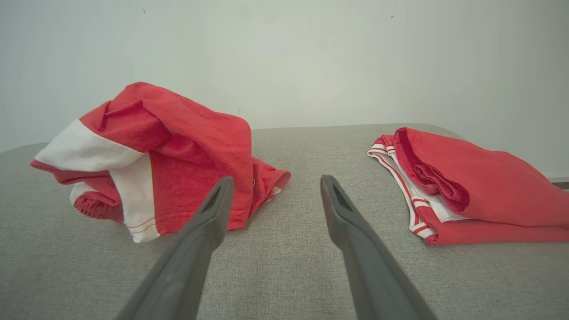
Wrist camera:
[request] I want to know how far the surface at column 514, row 293 is from the camera.
[reply] About 16.8 cm.
[request] From the camera, how far is the surface at column 286, row 272?
[reply] About 19.1 cm.
[request] I want to know how far the surface at column 191, row 206 is from the camera.
[reply] About 20.9 cm.
[request] From this vantage point, how far off is the surface at column 402, row 227?
[reply] About 22.2 cm.
